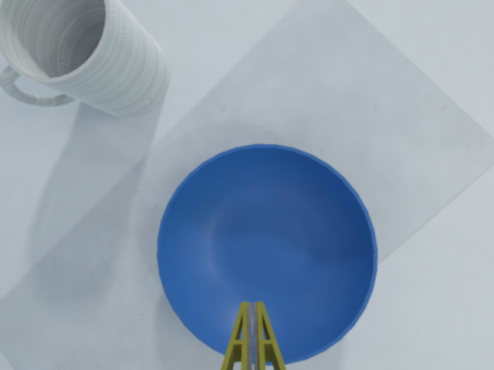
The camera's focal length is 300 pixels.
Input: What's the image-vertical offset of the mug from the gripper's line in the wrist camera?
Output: Up by 15.0 centimeters.
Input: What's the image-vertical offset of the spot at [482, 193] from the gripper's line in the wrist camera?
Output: Up by 1.8 centimeters.
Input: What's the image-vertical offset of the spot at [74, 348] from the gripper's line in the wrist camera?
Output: Down by 15.4 centimeters.
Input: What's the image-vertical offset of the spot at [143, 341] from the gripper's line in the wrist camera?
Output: Down by 13.9 centimeters.
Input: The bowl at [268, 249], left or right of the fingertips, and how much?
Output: Right by 1.7 centimeters.
